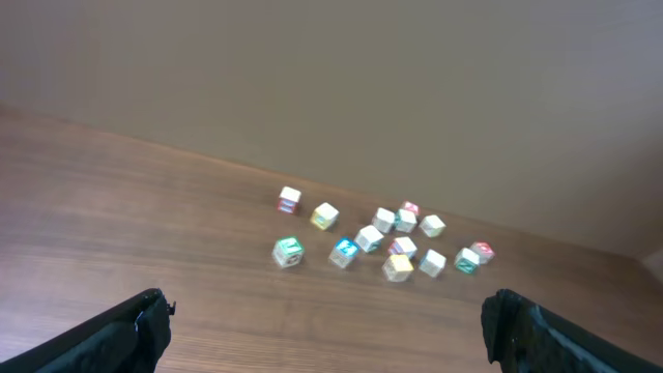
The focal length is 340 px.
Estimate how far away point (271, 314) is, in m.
0.423
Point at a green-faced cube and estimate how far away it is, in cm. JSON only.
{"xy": [288, 249], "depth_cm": 47.6}
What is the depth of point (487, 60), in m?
0.540
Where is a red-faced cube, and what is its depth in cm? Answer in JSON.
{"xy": [288, 198], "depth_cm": 56.2}
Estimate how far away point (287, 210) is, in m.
0.576
